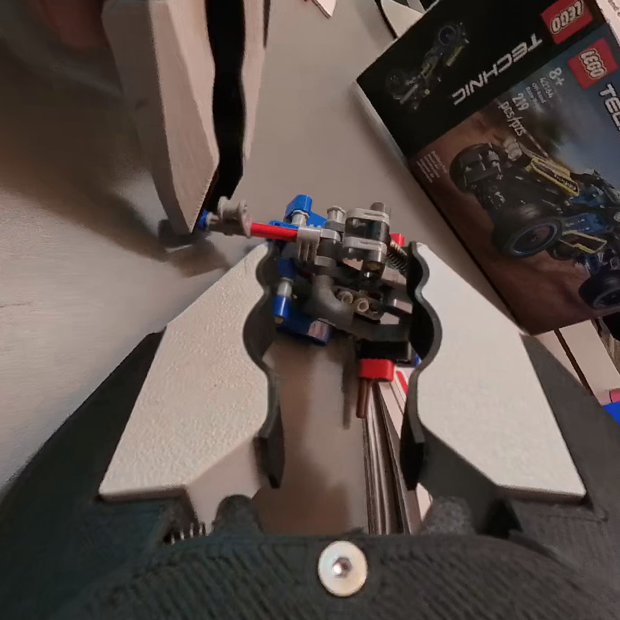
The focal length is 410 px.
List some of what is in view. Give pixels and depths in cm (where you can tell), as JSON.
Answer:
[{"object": "spring", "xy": [398, 251]}, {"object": "product box", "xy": [541, 137], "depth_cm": 24.9}]

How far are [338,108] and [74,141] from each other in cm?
17.5

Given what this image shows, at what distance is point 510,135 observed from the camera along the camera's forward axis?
0.256 metres

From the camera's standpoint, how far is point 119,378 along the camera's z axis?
85 mm

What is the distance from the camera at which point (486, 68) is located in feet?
0.791

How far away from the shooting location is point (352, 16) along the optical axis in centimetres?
33.1

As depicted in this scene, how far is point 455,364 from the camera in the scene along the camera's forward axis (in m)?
0.083

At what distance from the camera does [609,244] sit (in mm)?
272

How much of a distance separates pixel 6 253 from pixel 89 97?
0.066m

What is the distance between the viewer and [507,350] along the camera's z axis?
8.5 centimetres

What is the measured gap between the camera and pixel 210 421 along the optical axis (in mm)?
75

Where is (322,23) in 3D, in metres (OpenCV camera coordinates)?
(0.011, -0.212, 0.287)

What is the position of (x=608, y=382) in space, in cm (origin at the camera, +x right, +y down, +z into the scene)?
(37.6, 8.8, 49.0)

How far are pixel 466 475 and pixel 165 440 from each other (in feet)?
0.163
